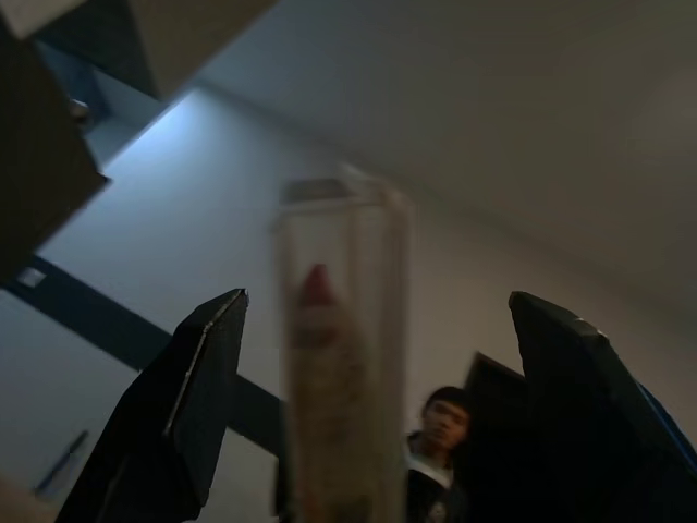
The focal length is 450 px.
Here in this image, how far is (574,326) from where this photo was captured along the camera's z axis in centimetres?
8.8

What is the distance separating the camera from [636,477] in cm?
6.8

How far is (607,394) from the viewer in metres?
0.073

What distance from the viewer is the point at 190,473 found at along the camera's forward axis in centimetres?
7.2

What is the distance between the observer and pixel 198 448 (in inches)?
2.99

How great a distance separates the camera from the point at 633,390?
7.3 centimetres

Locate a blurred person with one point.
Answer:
(441, 437)

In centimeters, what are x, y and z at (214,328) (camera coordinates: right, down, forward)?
(-2.8, 1.4, 8.8)

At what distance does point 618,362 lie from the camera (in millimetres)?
78

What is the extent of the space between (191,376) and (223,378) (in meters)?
0.017

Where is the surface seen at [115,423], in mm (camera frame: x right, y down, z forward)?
(-37, 25, 69)

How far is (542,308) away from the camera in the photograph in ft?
0.328
